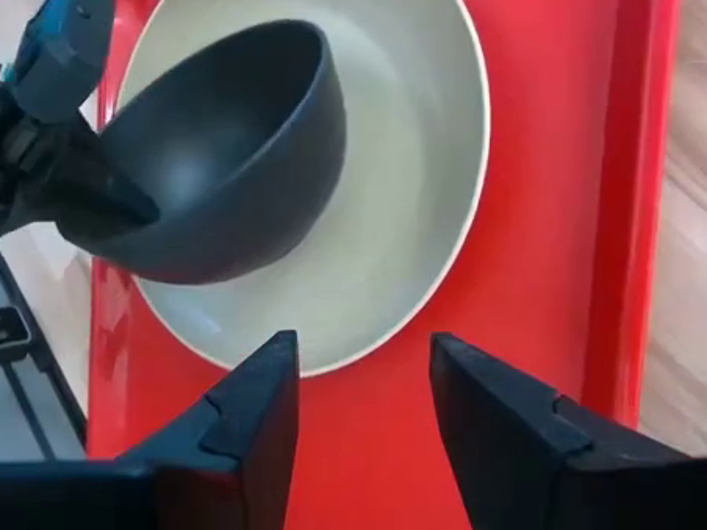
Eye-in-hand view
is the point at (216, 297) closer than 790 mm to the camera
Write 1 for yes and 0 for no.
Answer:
1
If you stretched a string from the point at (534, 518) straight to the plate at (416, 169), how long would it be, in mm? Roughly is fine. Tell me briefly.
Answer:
Around 217 mm, point to point.
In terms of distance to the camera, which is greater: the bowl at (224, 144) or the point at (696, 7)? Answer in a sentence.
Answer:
The bowl at (224, 144) is the farther one.
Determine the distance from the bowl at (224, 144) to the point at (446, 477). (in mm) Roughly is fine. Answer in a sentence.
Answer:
My estimate is 218 mm.
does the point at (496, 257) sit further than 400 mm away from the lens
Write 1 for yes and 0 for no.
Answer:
0
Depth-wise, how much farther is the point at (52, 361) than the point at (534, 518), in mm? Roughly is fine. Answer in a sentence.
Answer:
My estimate is 368 mm.
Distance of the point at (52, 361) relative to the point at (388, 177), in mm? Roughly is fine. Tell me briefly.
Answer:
Around 353 mm, point to point.
